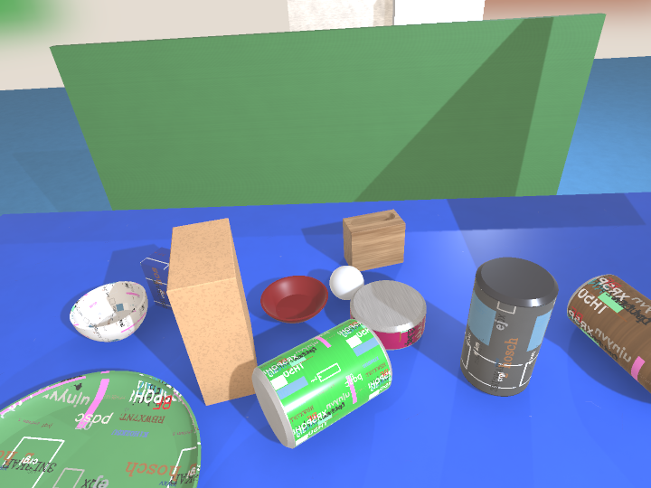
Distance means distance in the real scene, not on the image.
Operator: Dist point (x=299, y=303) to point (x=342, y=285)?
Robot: about 60 mm
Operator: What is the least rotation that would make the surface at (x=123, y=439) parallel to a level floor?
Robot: about 0 deg
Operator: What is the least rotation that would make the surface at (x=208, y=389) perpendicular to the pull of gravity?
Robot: about 90 deg
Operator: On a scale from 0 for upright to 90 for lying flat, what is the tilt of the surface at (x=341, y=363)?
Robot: about 60 deg
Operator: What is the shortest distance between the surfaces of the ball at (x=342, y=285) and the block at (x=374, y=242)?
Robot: about 26 mm
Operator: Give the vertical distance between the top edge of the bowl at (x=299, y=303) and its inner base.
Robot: about 18 mm
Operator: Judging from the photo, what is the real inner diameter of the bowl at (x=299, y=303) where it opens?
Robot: about 76 mm
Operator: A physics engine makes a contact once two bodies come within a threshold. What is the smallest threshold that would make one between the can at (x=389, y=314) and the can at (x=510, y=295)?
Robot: about 47 mm
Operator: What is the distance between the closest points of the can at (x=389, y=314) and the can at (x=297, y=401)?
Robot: about 21 mm
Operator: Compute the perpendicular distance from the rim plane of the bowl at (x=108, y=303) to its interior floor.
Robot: about 33 mm
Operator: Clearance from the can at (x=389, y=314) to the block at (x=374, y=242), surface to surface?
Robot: about 63 mm
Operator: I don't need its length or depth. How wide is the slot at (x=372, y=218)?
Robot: about 20 mm
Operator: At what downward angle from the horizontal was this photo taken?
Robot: about 34 deg
